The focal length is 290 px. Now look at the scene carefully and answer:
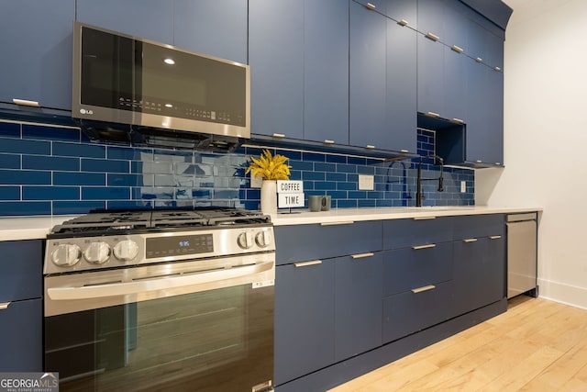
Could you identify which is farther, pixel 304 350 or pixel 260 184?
pixel 260 184

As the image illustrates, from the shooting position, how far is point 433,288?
2066 millimetres

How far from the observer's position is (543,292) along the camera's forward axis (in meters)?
2.97

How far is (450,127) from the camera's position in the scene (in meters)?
2.96

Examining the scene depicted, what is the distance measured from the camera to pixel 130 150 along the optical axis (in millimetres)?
1627

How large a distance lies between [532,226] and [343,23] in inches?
105

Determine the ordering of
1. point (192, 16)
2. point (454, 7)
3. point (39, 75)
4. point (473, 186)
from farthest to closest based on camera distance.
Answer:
1. point (473, 186)
2. point (454, 7)
3. point (192, 16)
4. point (39, 75)

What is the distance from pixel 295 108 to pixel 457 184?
2422 millimetres

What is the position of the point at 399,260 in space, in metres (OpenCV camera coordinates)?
(0.68, 0.41, 1.88)

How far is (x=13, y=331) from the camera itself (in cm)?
94

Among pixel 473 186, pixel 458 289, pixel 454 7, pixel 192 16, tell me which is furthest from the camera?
pixel 473 186

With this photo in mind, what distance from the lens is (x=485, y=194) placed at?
3.46 meters

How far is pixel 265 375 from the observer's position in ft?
4.42

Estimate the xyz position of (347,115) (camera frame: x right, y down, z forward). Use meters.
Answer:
(0.37, -0.56, 2.03)

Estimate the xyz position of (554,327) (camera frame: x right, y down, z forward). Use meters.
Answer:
(2.08, 1.04, 2.34)

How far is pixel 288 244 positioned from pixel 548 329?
92.4 inches

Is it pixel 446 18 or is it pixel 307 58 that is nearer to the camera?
pixel 307 58

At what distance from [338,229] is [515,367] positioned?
143 cm

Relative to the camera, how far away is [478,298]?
240 cm

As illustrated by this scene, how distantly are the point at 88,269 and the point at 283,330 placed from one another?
0.89 m

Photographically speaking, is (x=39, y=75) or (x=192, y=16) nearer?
(x=39, y=75)

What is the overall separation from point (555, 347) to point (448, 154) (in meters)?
1.77

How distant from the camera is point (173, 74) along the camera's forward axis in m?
1.41
